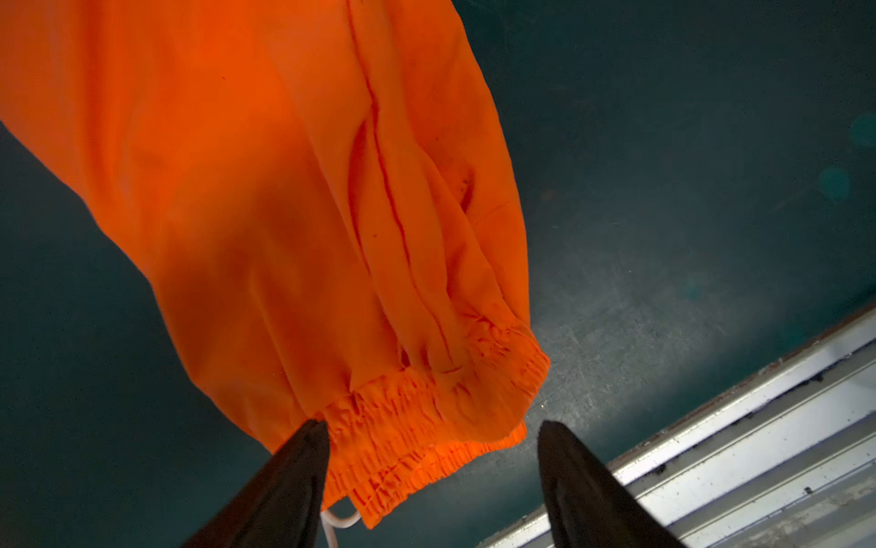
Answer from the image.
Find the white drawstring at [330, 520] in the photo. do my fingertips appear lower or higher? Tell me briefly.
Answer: In the photo, the fingertips appear higher than the white drawstring at [330, 520].
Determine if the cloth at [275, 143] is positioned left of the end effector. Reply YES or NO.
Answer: YES
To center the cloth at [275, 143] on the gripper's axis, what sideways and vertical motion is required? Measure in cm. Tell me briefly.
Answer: You'd move 10.8 cm left and 6.5 cm up.
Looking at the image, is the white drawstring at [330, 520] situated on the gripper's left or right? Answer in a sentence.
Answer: To grasp the white drawstring at [330, 520], the jaws have to slide left.
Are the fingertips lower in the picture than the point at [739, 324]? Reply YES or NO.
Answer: YES.
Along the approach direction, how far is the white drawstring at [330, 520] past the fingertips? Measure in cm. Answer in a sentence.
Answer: In the pointing direction, the distance still to close between the jaws and the white drawstring at [330, 520] is 5.9 cm.
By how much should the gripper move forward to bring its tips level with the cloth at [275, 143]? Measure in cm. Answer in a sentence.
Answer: Along where the gripper points, the separation between its tips and the cloth at [275, 143] is 15.8 cm.
